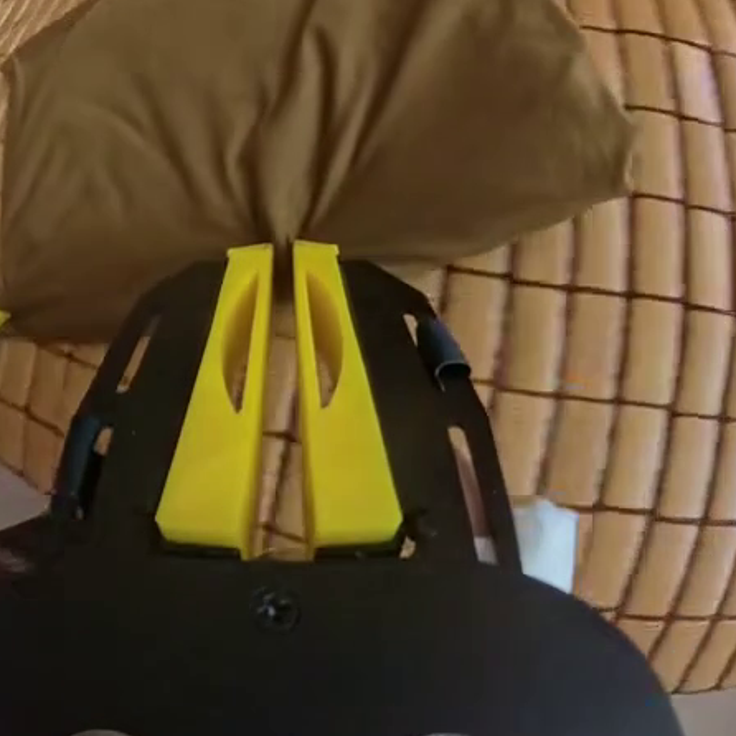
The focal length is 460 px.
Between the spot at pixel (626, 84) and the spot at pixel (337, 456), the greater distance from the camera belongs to the spot at pixel (626, 84).
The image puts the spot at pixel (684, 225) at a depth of 155 mm.
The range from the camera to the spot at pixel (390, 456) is 75 mm.
